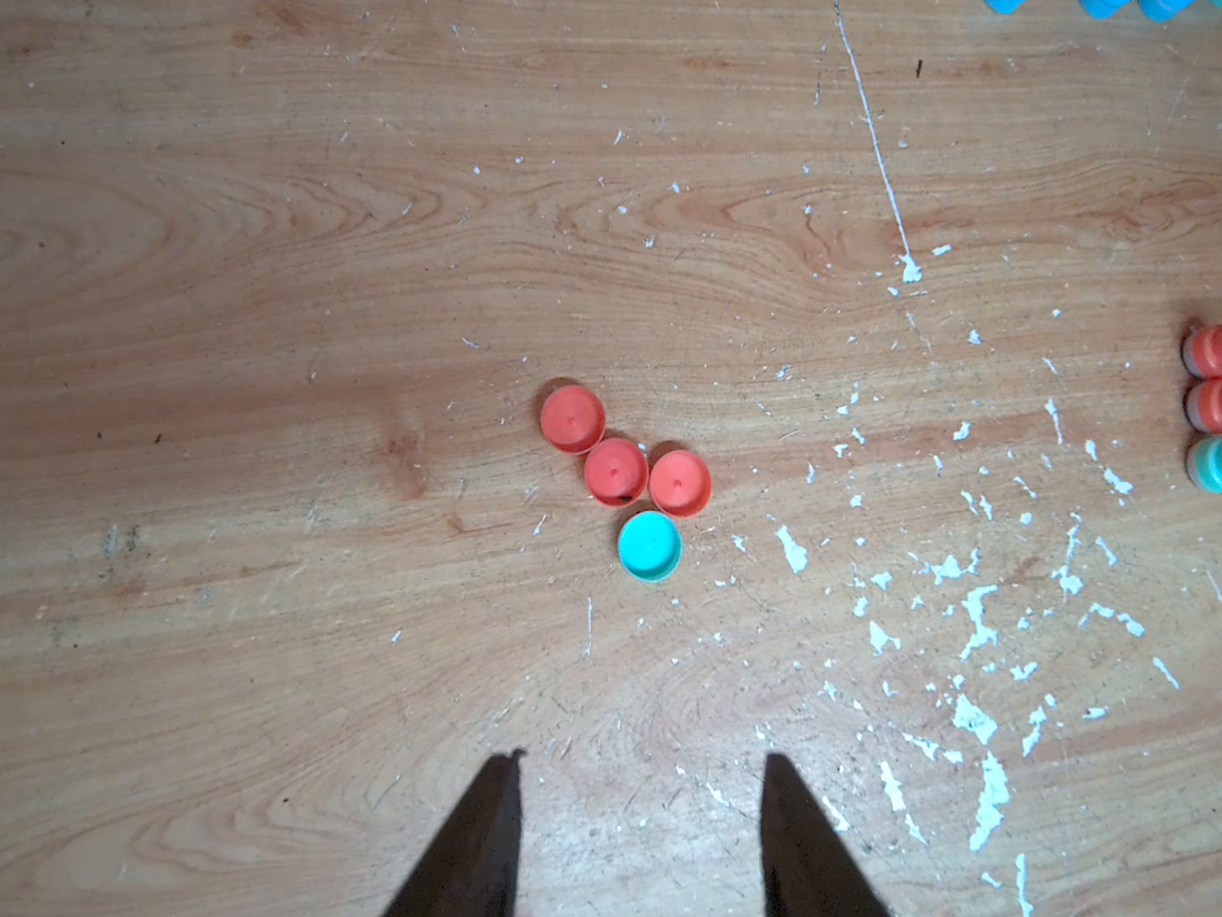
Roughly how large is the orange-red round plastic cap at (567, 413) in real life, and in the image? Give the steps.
True span ~ 2.7 cm
Edge pixels: (549, 395), (597, 443)
Span in the image = sqrt((597 - 549)**2 + (443 - 395)**2) = 68 px
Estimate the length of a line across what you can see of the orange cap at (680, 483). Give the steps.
True span ~ 2.7 cm
Edge pixels: (680, 450), (680, 517)
Span in the image = 517 - 450 = 67 px
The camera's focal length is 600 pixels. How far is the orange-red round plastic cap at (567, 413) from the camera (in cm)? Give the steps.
Depth = focal length * true span / span in the image = 600 * 2.7 / 68 = 23.8 cm
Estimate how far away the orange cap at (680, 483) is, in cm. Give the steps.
Depth = focal length * true span / span in the image = 600 * 2.7 / 67 = 24.2 cm
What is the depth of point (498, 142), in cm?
25.8
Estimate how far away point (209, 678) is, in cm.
21.7
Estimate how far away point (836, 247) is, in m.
0.282
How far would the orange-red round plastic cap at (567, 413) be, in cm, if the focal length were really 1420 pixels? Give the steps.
Depth = focal length * true span / span in the image = 1420 * 2.7 / 68 = 56.4 cm
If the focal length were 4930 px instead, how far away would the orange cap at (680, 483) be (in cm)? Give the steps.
Depth = focal length * true span / span in the image = 4930 * 2.7 / 67 = 198.7 cm
